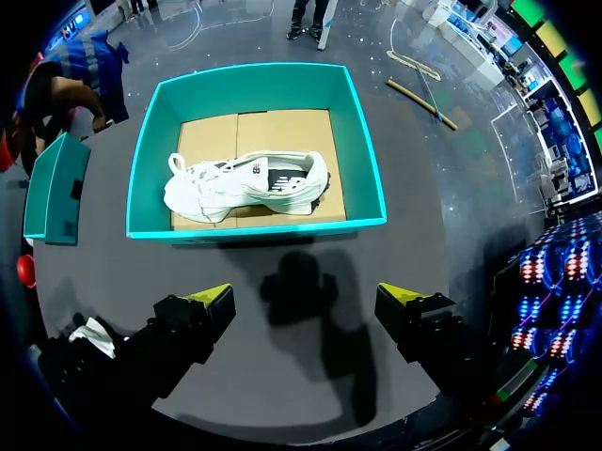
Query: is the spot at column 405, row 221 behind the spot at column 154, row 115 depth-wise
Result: yes
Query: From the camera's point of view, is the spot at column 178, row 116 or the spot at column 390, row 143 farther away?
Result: spot at column 390, row 143
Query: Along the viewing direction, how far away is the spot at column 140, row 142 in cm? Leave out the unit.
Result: 22.3
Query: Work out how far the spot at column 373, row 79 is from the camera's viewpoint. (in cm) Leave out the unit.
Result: 135.1
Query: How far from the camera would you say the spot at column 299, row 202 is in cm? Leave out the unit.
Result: 31.2
